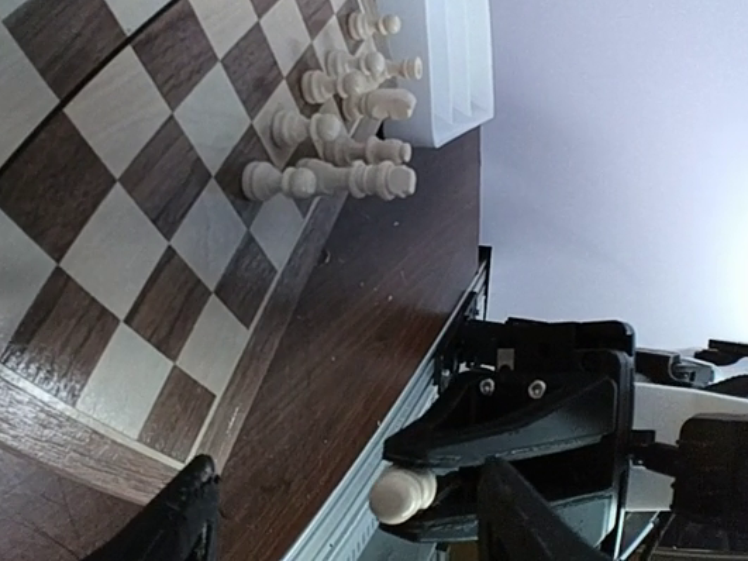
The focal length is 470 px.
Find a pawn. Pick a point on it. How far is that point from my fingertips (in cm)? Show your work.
Where the fingertips would meet: pixel (350, 483), depth ≈ 9.3 cm
Pawn: pixel (265, 181), depth ≈ 17.8 cm
Ahead = object depth - fingertip depth = 17.8 - 9.3 = 8.5 cm
Right of the fingertips ≈ -3.2 cm
Down from the fingertips ≈ -7.4 cm
Total distance = sqrt(ahead^2 + right^2 + down^2) = sqrt(8.5^2 + (-3.2)^2 + (-7.4)^2) = 11.7 cm
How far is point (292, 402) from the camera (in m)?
0.276
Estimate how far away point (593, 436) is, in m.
0.130
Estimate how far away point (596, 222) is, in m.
0.712
